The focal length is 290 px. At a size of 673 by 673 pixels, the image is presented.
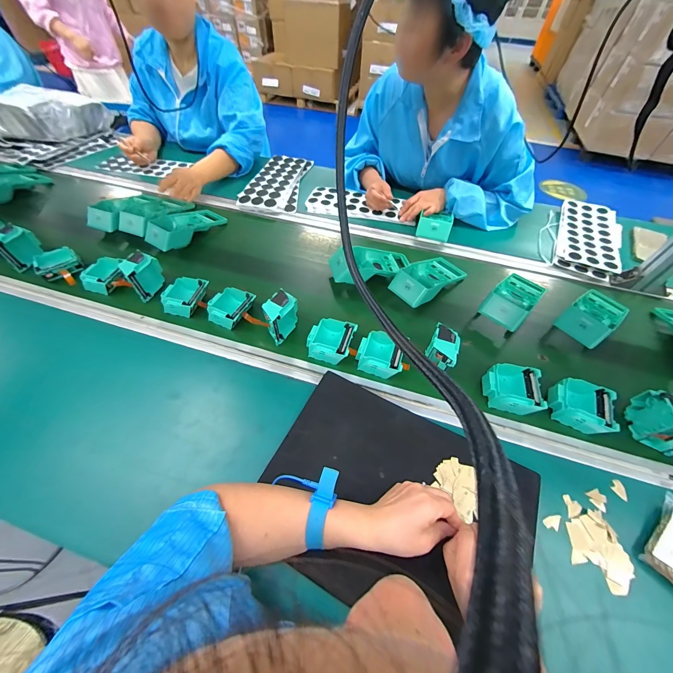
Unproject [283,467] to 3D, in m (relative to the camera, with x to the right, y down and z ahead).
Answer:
(-0.075, 0.185, 0.409)

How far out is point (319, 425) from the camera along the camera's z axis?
438 mm

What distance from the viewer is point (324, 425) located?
43.8 cm

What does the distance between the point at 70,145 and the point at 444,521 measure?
153.5cm

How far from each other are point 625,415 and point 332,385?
0.489m

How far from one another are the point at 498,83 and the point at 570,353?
24.36 inches

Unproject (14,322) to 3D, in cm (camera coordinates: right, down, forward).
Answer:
(-68.6, -2.9, 61.7)

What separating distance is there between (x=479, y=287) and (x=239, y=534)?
2.126 ft

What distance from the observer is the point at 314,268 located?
0.698 metres

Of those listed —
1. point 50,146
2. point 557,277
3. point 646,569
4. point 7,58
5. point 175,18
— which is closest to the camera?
point 646,569

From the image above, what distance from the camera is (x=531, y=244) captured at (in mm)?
758

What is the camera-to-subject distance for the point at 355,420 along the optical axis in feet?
1.467

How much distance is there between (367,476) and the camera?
40.4cm

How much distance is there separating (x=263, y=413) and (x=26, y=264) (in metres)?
0.679

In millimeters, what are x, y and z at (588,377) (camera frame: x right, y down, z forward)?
(447, 72, 513)

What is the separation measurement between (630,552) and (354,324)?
0.476 metres

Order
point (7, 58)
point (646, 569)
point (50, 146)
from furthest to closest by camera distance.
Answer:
point (7, 58), point (50, 146), point (646, 569)

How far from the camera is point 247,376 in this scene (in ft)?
1.618

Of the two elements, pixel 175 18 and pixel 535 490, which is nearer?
pixel 535 490

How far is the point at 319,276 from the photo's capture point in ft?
2.244

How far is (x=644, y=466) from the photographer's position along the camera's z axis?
430 millimetres

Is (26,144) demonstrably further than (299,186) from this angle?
Yes
